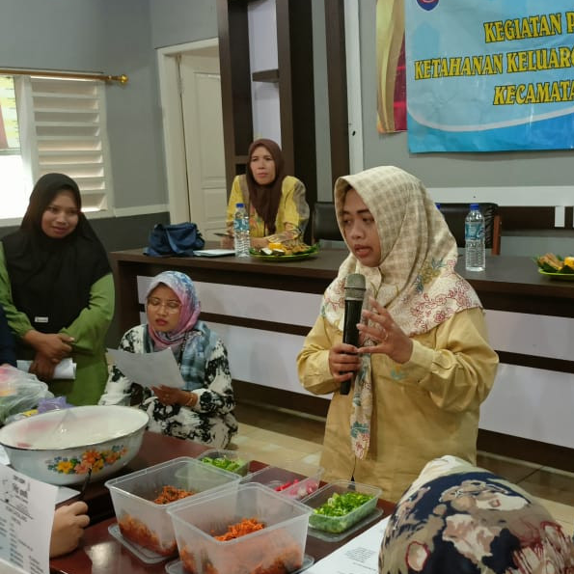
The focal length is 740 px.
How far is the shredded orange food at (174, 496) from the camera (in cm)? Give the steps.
Endpoints: (154, 503), (191, 490)
Real size ≈ 7.5 cm
Size in pixels = √((191 - 154)² + (503 - 490)²) = 39 px
Depth = focal length · real size / size in pixels = 740 · 7.5 / 39 = 142.3 cm
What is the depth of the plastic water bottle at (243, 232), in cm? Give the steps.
Endpoints: (239, 201), (242, 257)
Real size ≈ 31.5 cm
Size in pixels = √((242 - 239)² + (257 - 201)²) = 56 px
Depth = focal length · real size / size in pixels = 740 · 31.5 / 56 = 416.2 cm
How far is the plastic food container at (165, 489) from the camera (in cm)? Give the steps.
Endpoints: (198, 458), (126, 542)
Real size ≈ 20.9 cm
Size in pixels = √((198 - 126)² + (542 - 458)²) = 111 px
Depth = focal length · real size / size in pixels = 740 · 20.9 / 111 = 139.3 cm
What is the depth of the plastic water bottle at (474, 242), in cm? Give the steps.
Endpoints: (475, 203), (475, 272)
Real size ≈ 31.7 cm
Size in pixels = 272 - 203 = 69 px
Depth = focal length · real size / size in pixels = 740 · 31.7 / 69 = 340.0 cm
